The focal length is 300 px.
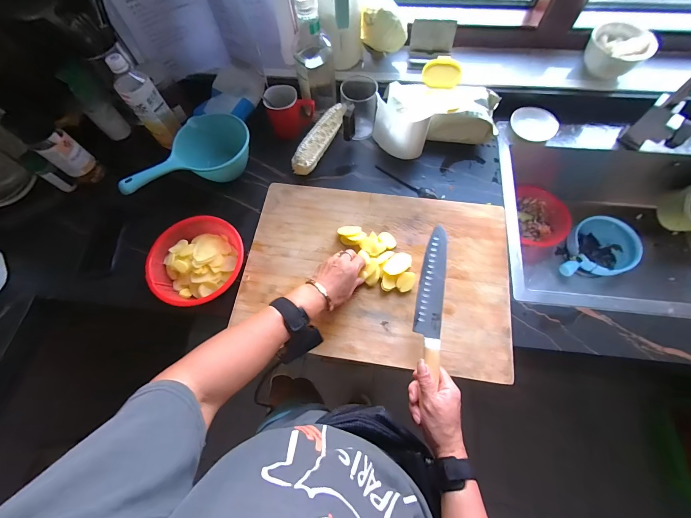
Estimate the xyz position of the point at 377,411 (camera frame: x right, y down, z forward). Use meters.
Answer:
(0.051, 0.242, 0.474)

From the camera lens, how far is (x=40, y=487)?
18.2 centimetres

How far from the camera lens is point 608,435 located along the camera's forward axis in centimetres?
139.1

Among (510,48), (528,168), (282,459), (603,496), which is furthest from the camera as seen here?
(603,496)

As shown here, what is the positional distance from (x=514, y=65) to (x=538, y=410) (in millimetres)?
1898

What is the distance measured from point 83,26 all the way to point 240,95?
0.298m

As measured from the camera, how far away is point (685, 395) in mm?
1089

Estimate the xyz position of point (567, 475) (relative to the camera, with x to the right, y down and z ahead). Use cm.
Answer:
(113.6, 111.1, 152.9)

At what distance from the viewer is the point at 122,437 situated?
22.5cm

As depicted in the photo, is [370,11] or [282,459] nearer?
[282,459]

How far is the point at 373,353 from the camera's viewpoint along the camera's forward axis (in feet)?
1.688

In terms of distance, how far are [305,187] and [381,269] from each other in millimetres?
249

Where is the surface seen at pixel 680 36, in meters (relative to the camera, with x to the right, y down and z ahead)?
(0.705, -0.467, 0.628)

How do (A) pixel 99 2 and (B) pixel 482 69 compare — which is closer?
(A) pixel 99 2

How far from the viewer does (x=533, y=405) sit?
1827 millimetres

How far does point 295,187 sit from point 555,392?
6.318 ft

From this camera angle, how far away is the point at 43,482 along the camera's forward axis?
18.5 cm

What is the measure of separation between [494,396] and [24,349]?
7.584 ft

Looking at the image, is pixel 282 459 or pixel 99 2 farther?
pixel 99 2

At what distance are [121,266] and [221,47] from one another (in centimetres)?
57.1

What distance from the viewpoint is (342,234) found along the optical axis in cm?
58.9

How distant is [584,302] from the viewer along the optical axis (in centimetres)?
55.3

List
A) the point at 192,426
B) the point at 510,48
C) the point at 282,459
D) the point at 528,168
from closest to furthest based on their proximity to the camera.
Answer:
the point at 192,426 < the point at 282,459 < the point at 510,48 < the point at 528,168
